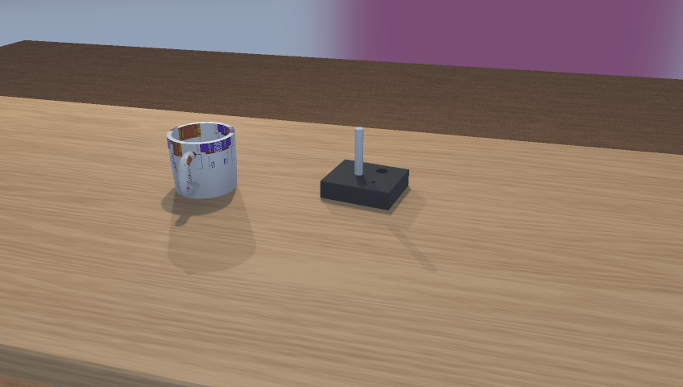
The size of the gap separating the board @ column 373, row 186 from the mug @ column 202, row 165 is 9.5 cm.
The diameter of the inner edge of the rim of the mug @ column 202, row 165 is 6.1 cm.
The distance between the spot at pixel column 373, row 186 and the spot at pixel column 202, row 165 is 17.5 cm.
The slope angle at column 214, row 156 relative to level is 89°.
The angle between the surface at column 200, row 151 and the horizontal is 90°.
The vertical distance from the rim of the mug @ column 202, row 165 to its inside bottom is 5.9 cm.
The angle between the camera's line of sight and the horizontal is 25°.
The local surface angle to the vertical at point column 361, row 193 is 0°.
